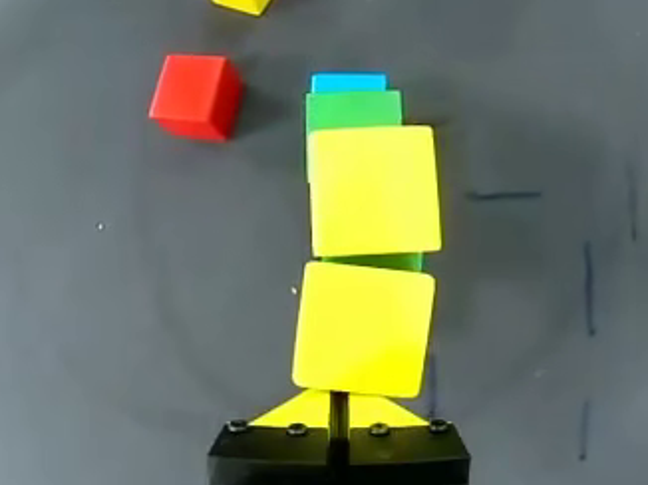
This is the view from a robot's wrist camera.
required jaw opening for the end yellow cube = 30 mm
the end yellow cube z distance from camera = 93 mm
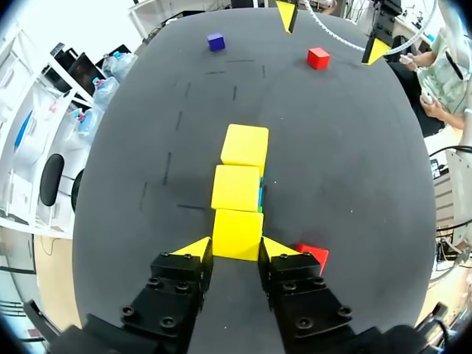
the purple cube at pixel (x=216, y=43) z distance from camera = 288 mm
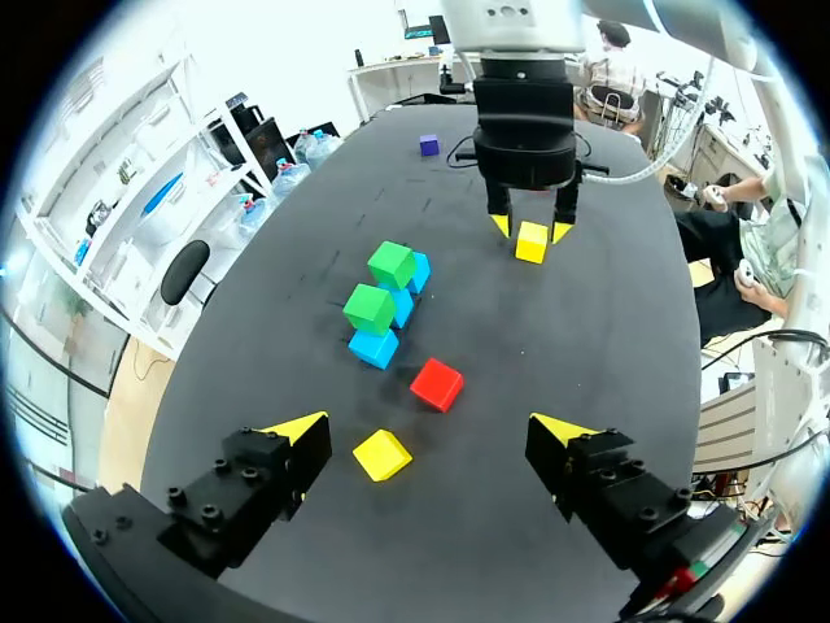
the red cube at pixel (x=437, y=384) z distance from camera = 204 mm
